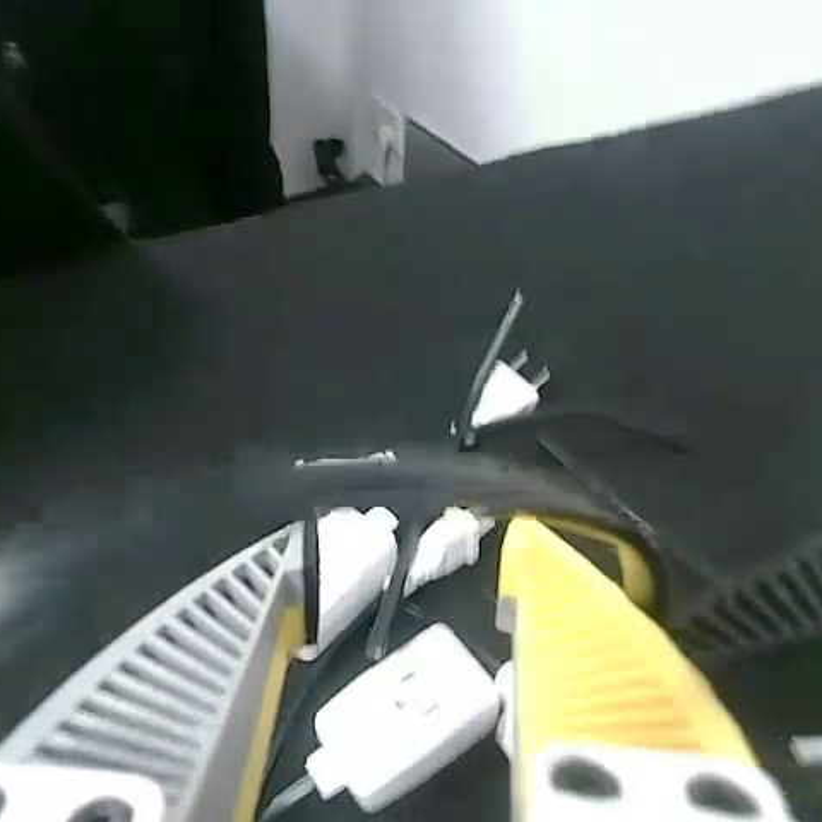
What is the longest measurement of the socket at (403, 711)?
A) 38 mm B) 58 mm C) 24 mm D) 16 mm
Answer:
B
